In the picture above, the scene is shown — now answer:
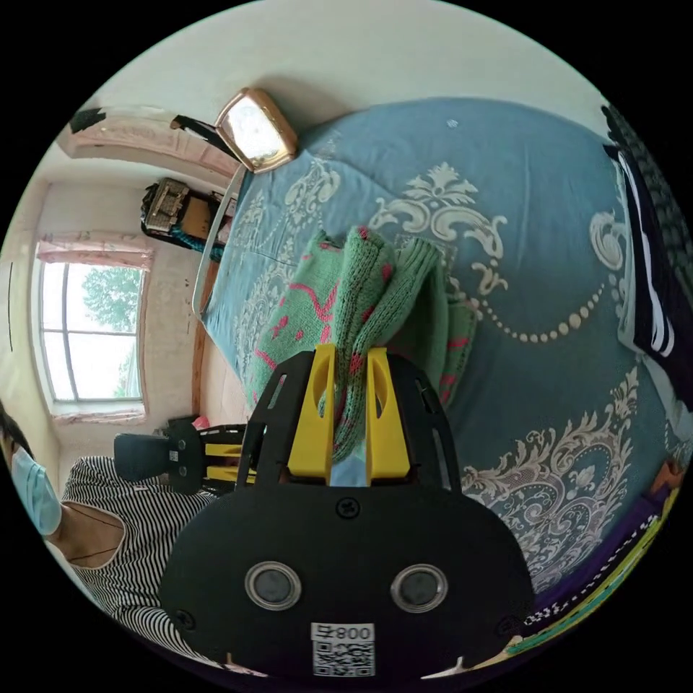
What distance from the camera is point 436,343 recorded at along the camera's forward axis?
0.812 feet

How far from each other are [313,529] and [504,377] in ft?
1.07

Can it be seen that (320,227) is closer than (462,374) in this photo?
No

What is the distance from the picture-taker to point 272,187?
684 millimetres

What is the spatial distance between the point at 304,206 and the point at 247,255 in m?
0.38

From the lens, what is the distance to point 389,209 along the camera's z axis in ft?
1.21

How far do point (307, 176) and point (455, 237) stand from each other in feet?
1.91

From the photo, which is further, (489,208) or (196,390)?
(196,390)

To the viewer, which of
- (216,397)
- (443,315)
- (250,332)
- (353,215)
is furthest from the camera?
(216,397)

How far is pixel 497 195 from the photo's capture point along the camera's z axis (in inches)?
9.21

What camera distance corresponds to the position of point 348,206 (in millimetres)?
436

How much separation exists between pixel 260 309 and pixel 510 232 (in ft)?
2.39

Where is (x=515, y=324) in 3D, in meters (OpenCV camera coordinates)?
(0.254, -0.043, 0.243)

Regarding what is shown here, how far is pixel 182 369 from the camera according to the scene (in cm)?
317.5

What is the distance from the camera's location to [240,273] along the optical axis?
2.633ft

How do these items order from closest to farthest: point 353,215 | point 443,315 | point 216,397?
point 443,315 → point 353,215 → point 216,397

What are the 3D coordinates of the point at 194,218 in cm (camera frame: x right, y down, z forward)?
(-189.9, -164.8, 171.8)

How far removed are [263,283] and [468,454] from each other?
30.22 inches

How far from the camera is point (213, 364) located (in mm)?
2990

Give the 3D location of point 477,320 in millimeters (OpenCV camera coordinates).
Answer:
(204, -51, 281)

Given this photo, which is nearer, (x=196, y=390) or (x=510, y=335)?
(x=510, y=335)

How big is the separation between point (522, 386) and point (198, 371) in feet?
15.16

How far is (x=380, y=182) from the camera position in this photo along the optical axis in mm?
376
